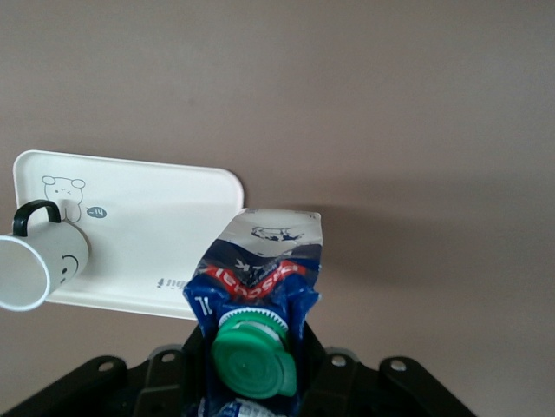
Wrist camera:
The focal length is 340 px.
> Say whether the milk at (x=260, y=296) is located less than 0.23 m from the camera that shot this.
yep
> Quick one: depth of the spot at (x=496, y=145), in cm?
40.4
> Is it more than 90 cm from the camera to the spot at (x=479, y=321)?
nope
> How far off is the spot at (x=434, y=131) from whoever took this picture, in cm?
40.5
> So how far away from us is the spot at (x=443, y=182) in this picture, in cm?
42.0
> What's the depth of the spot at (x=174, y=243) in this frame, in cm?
46.1
